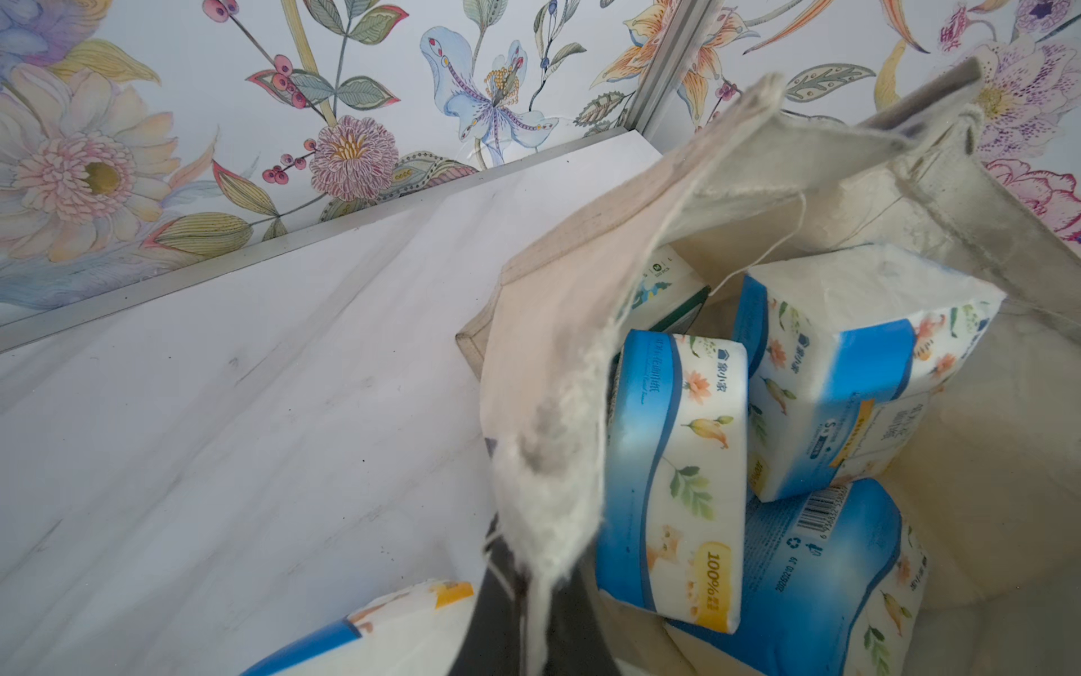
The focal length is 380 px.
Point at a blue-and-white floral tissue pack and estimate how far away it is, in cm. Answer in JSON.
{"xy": [861, 325], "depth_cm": 18.4}
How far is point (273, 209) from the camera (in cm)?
35.2
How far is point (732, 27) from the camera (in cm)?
50.4
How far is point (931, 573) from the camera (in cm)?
22.1
